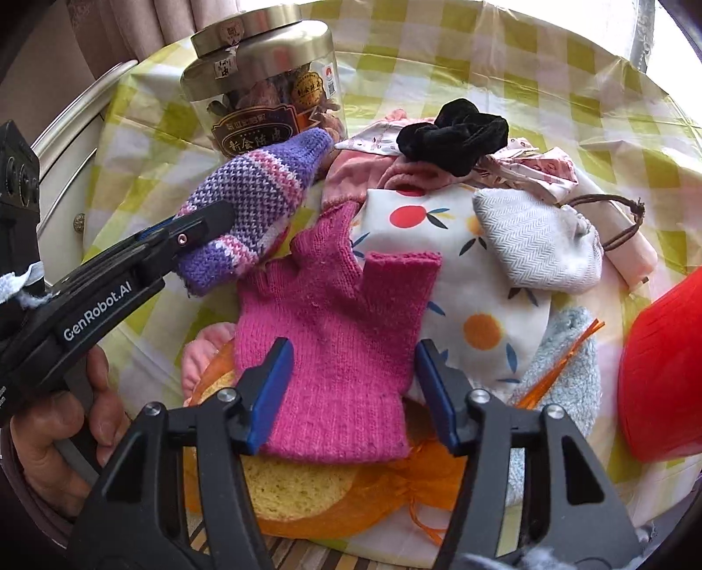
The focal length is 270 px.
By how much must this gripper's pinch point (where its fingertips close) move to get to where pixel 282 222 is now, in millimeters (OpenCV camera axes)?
(-44, -66, 23)

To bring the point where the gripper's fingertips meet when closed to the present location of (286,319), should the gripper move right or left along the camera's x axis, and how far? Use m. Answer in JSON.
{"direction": "left", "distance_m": 0.036}

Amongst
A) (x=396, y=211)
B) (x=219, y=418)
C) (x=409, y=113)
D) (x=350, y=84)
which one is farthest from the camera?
(x=350, y=84)

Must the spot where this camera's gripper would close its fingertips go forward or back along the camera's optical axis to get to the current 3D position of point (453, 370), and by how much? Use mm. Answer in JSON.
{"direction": "back", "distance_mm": 39}

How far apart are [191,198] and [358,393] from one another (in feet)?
0.448

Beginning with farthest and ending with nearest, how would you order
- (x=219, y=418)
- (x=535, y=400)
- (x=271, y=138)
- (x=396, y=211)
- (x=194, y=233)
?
1. (x=271, y=138)
2. (x=396, y=211)
3. (x=194, y=233)
4. (x=535, y=400)
5. (x=219, y=418)

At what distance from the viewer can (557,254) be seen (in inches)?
3.91

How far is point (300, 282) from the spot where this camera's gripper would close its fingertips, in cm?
4.6

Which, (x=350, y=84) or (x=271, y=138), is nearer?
(x=271, y=138)

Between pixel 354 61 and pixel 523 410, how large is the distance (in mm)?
459

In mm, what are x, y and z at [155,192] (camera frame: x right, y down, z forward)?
(-243, -97, 252)

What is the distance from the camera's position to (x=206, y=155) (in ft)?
0.933

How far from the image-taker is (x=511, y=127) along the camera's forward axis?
0.884 ft

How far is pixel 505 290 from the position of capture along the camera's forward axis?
10.4 centimetres

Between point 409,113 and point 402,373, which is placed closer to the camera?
point 402,373

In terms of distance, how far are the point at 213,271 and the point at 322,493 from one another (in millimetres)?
119

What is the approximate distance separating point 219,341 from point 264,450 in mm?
74

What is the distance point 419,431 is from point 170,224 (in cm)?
15.4

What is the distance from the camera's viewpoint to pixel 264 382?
0.082m

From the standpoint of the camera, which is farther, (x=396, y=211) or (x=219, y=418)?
(x=396, y=211)

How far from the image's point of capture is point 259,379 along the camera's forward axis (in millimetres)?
84

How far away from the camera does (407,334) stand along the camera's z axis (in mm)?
113

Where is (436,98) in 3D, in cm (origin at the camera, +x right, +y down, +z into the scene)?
(11.2, -23.9, 30.4)

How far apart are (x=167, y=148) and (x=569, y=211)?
16.54 inches

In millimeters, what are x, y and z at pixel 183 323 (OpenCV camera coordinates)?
(-140, 42, 185)

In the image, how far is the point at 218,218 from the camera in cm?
12.9

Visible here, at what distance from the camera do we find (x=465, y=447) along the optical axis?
6.0cm
